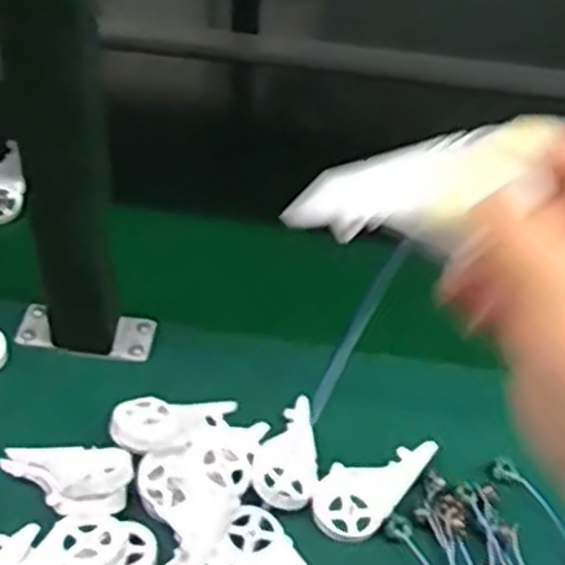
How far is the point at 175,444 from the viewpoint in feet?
1.775

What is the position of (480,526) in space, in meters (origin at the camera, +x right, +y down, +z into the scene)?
(0.126, 0.156, 0.545)

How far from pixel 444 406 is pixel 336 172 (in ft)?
1.174

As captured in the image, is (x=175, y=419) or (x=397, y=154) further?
(x=175, y=419)

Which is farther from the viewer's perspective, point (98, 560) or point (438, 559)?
point (438, 559)

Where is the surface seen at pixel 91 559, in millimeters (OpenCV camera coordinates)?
(-110, 159, 480)

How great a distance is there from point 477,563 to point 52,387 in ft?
1.021

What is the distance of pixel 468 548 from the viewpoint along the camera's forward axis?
536mm

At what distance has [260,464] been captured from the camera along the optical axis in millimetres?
558

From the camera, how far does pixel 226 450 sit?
1.778ft

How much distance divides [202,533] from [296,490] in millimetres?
73

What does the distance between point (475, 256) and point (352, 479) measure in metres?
0.273

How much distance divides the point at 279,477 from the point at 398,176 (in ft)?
0.967

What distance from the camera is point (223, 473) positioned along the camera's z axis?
0.535 m

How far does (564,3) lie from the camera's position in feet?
4.593

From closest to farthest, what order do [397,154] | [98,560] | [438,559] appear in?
[397,154], [98,560], [438,559]

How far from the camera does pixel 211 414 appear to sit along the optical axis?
586mm

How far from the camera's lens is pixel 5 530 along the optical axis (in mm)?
512

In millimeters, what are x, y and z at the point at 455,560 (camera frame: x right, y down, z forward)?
(107, 173, 531)

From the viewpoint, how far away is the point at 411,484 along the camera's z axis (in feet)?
1.839

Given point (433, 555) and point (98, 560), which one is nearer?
point (98, 560)

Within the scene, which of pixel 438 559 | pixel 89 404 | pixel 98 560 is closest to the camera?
pixel 98 560

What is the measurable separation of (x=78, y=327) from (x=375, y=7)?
1.008 m
